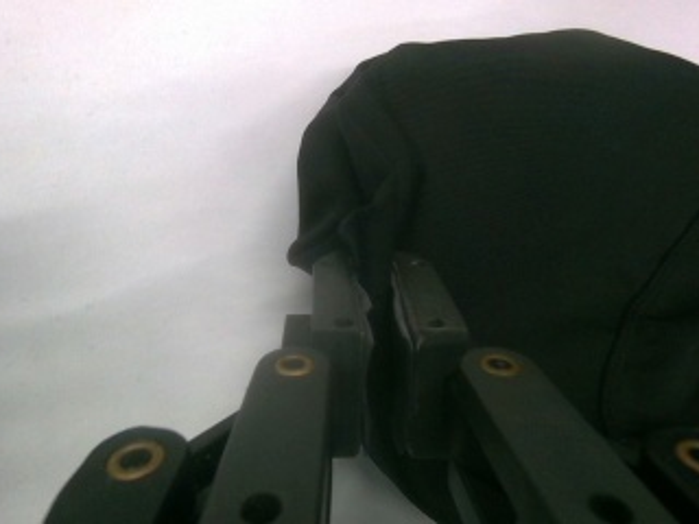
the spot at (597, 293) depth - 0.139 m
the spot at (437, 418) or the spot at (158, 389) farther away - the spot at (158, 389)
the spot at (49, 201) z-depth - 0.126 m
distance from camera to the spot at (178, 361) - 0.116 m
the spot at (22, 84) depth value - 0.140 m
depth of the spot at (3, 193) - 0.124 m
